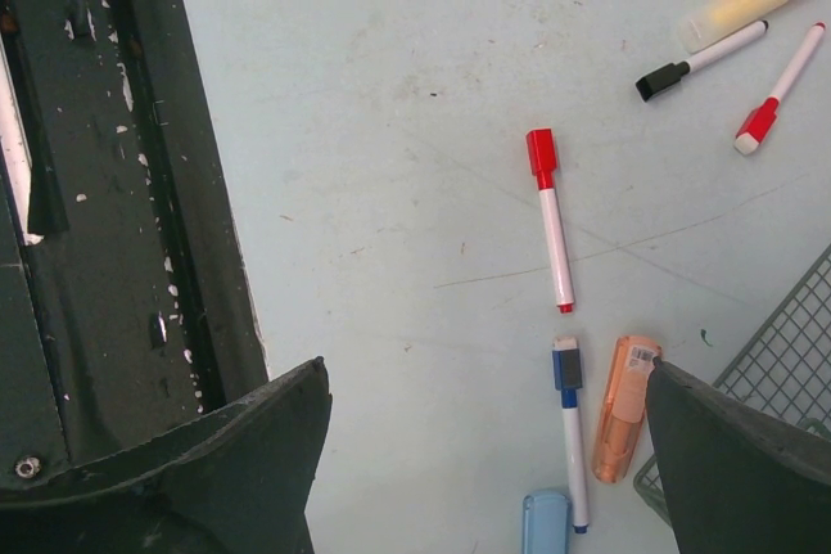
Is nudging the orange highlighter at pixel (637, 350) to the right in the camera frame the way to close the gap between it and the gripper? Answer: no
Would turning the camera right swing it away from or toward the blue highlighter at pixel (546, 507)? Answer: toward
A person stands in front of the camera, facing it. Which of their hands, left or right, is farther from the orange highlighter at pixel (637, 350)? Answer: right
